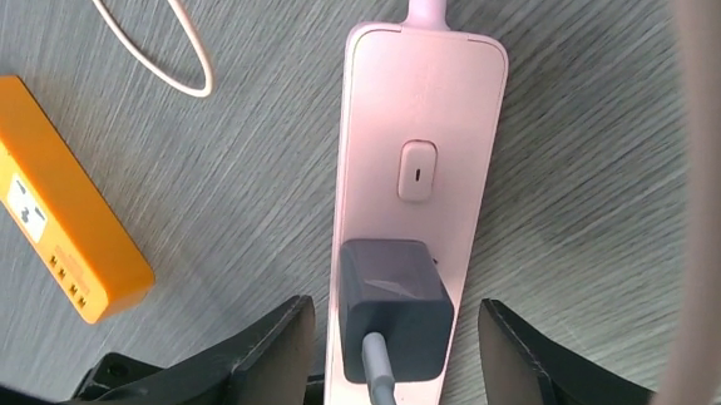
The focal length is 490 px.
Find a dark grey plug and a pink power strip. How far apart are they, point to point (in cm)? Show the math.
Dark grey plug: at (391, 310), depth ≈ 12.4 cm
Pink power strip: at (414, 201), depth ≈ 14.6 cm
Gap in the image plane ≈ 3.0 cm
Depth gap = 14.6 − 12.4 = 2.2 cm
Total distance = √(gap in the image plane² + depth gap²) = √(3.0² + 2.2²) = 3.7 cm
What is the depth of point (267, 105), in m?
0.207
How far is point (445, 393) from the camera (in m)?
0.213
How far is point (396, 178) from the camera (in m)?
0.142
